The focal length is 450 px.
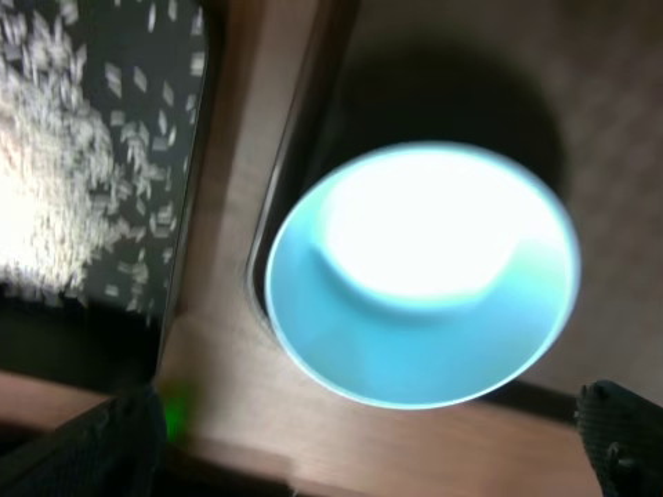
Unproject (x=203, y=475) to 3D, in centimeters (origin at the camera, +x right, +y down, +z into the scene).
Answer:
(-8.5, 15.3, 30.8)

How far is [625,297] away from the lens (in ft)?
0.719

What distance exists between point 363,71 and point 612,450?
6.10 inches

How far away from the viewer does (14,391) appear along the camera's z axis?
0.919 ft

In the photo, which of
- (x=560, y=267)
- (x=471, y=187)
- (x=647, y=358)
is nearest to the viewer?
(x=560, y=267)

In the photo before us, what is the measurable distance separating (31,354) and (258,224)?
5.14 inches

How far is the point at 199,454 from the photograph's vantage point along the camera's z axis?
29.9 cm

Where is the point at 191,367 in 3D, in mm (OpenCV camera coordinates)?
(-80, 68, 264)

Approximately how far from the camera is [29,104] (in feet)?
0.641

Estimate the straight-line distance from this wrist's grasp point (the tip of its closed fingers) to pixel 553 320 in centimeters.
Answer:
12.2

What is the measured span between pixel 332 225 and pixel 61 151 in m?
0.122

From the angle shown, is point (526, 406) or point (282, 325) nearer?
point (282, 325)

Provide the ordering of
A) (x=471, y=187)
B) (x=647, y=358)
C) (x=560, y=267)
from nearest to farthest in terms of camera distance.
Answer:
(x=560, y=267), (x=471, y=187), (x=647, y=358)

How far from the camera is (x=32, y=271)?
0.235 meters

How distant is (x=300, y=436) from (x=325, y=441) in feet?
0.053

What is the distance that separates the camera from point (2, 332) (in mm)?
237

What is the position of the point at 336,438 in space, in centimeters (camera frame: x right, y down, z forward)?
(0.4, 12.0, 28.5)

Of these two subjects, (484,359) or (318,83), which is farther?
(484,359)

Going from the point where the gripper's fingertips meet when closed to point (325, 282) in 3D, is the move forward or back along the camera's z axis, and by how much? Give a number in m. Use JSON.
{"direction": "forward", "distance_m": 0.126}

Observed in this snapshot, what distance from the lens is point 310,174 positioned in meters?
0.203

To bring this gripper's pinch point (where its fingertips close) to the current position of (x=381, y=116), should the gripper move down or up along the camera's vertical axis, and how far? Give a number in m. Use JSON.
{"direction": "up", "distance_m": 0.090}

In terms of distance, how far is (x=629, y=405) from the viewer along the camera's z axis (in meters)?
0.076

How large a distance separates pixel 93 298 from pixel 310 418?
0.140m

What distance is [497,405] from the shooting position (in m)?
0.260

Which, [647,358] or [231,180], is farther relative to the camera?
[647,358]

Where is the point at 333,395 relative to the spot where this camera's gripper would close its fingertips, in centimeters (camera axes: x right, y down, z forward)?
(-0.5, 5.4, 17.2)

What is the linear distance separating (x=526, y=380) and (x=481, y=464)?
7.9cm
